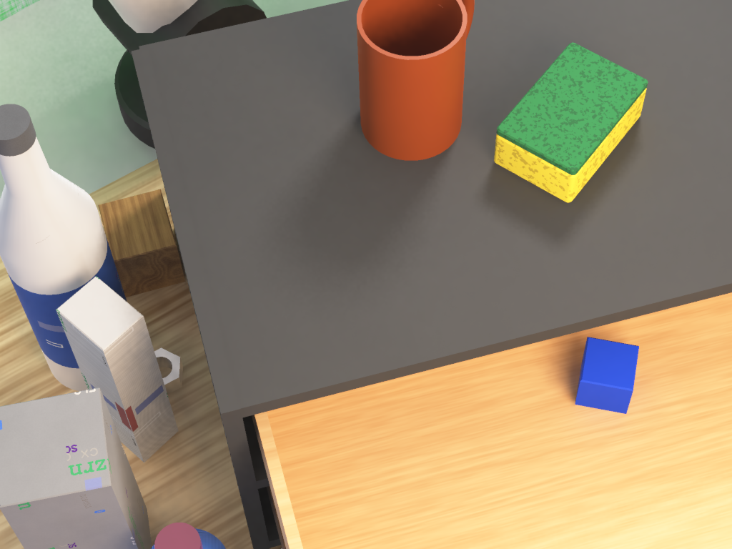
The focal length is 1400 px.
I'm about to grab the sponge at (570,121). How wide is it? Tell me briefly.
The sponge at (570,121) measures 7.0 centimeters across.

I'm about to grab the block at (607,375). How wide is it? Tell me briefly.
The block at (607,375) measures 3.6 centimeters across.

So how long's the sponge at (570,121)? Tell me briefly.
The overall length of the sponge at (570,121) works out to 10.2 centimeters.

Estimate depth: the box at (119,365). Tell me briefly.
The box at (119,365) has a depth from the camera of 98.0 centimeters.

